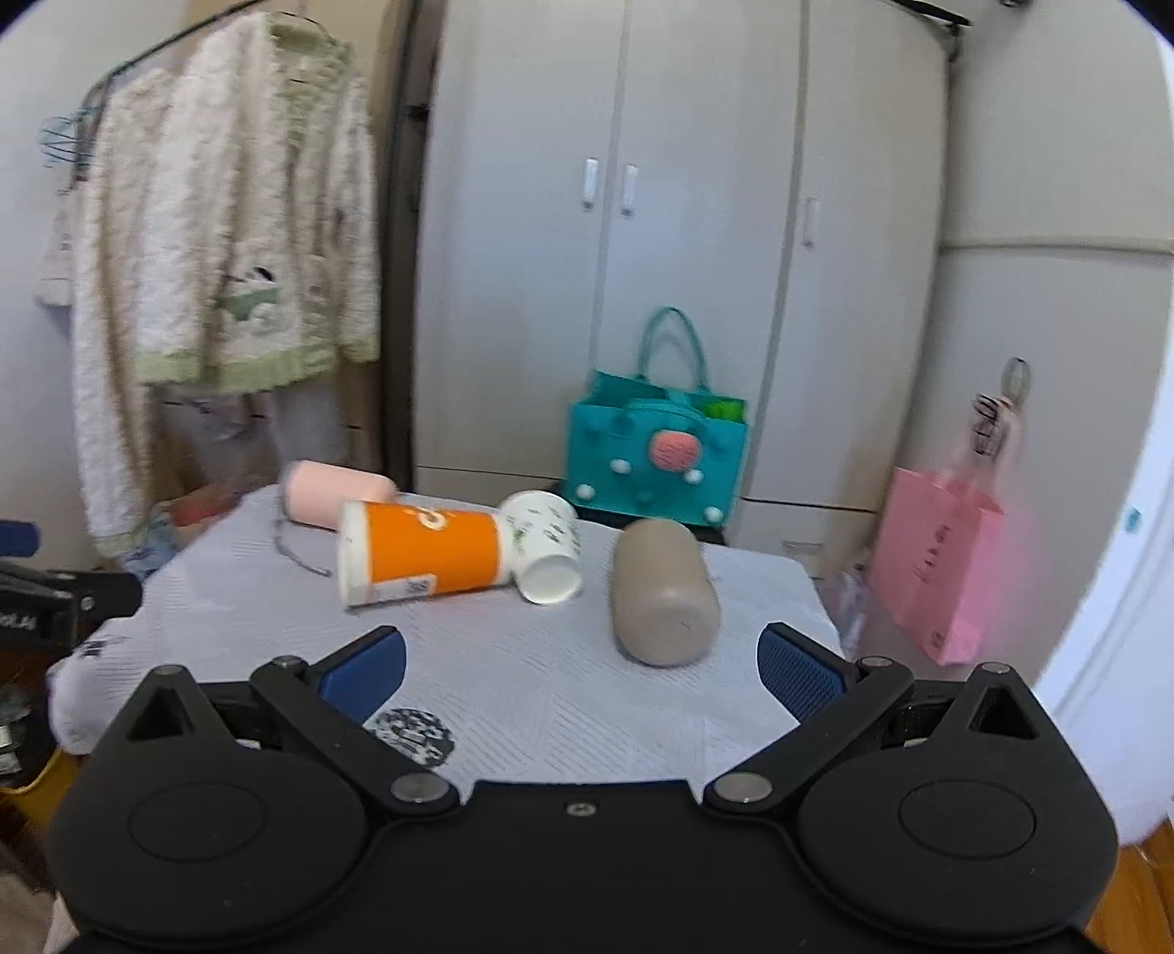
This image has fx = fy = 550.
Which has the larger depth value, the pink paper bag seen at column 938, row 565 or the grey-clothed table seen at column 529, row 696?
the pink paper bag
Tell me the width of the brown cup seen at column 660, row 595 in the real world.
7.8 cm
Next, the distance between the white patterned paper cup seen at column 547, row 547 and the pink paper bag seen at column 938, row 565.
73.9 cm
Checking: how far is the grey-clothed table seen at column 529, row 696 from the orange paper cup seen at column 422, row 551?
13.8 cm
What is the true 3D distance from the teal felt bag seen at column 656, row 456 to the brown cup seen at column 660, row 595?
53.9 cm
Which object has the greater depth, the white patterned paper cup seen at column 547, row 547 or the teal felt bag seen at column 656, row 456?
the teal felt bag
